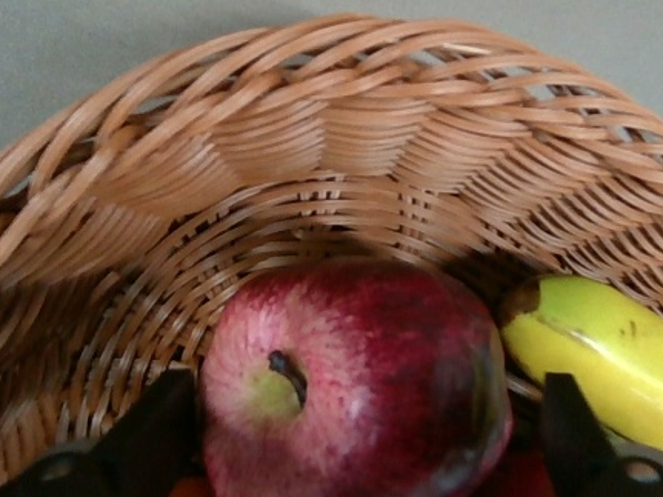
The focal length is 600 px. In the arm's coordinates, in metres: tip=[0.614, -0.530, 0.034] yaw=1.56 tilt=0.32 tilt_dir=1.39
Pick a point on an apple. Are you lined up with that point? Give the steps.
Apple: pixel (356, 397)
Where the gripper would land: (368, 407)
Error right in the picture ≈ -0.012 m
Error up in the picture ≈ 0.025 m
Picture right, in the arm's axes = (cos(yaw), sin(yaw)) = (cos(1.56), sin(1.56)) = (0.011, 1.000)
Picture up, in the arm's axes = (-sin(yaw), cos(yaw)) = (-1.000, 0.011)
Move = error right × picture right + error up × picture up = -0.012 × (0.011, 1.000) + 0.025 × (-1.000, 0.011) = (-0.025, -0.012) m
Target = tip + move = (0.614, -0.530) + (-0.025, -0.012) = (0.589, -0.542) m
Length of the move = √((-0.025)² + (-0.012)²) = 0.028 m
Lined up (within 0.02 m)? 0.028 ≥ 0.02, so no
